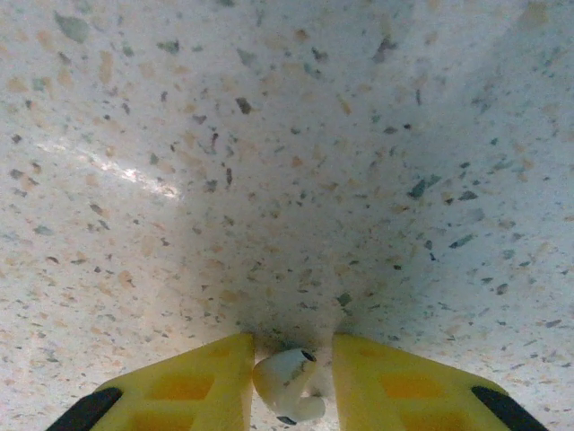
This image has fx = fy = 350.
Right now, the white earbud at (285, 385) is 10 millimetres from the gripper tips.
